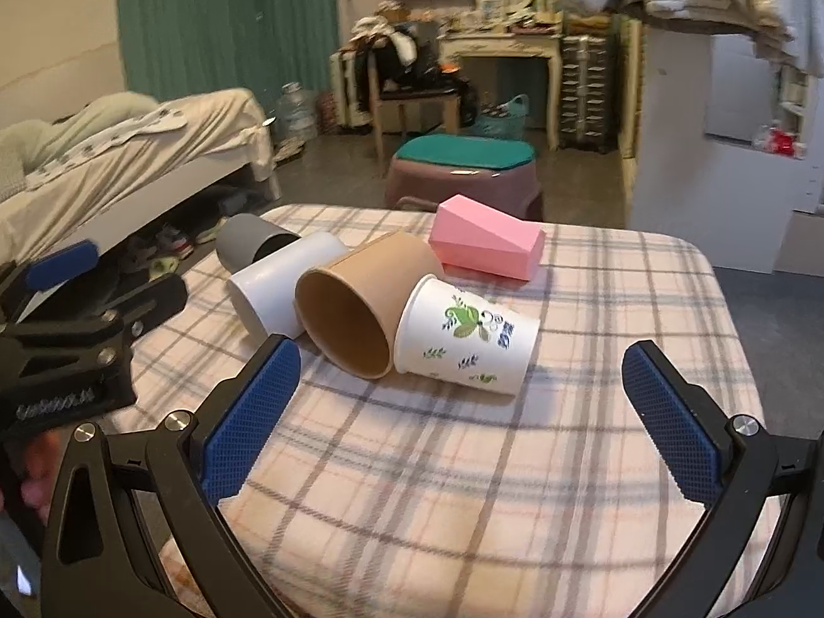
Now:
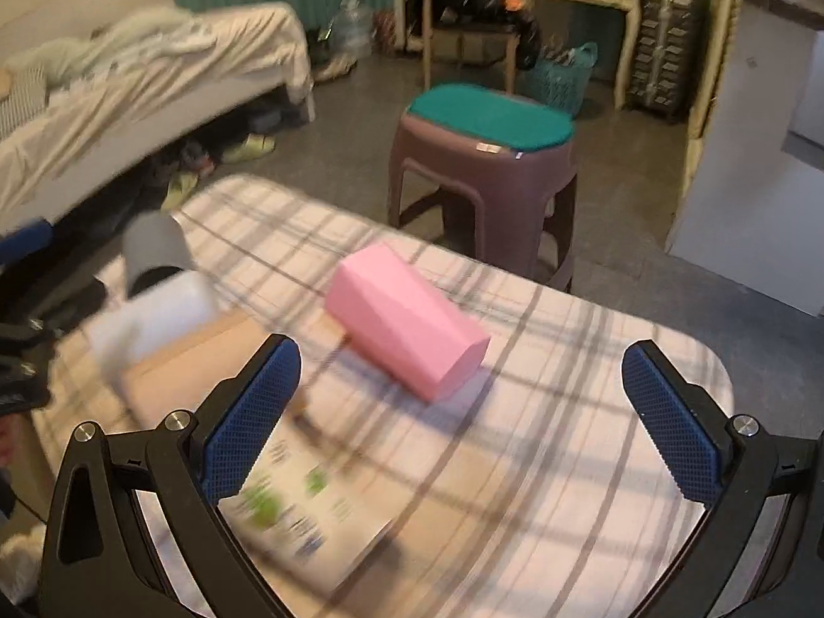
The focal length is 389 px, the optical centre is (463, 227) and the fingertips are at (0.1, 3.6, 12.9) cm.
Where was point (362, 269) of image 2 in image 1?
[455, 210]
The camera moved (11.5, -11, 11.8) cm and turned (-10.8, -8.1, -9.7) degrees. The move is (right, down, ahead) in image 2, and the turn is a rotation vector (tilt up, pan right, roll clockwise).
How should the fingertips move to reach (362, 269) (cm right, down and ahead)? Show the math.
Match in image 1: (455, 210)
Lens distortion: small
With the camera's turn undone = (455, 210) rotated by (10.8, 8.1, 9.7) degrees = (520, 138)
Disparity in x = 520 - 362 = 158 px
Pixels from centre = 520 - 463 = 57 px
Depth = (focal length · move right - pixels from centre · move ahead) / disparity = (389 · 11.5 - 57 · 11.8) / 158 = (4473.5 - 672.6) / 158 = 3800.9 / 158 = 24.1 cm
Right of the camera ≈ -6.4 cm
Down from the camera ≈ 2.7 cm
Offset = (right, down, depth) - fingertips = (-6.4, 2.7, 24.1) - (0.1, 3.6, 12.9) = (-6.5, -0.9, 11.2) cm
Between the fingers? no
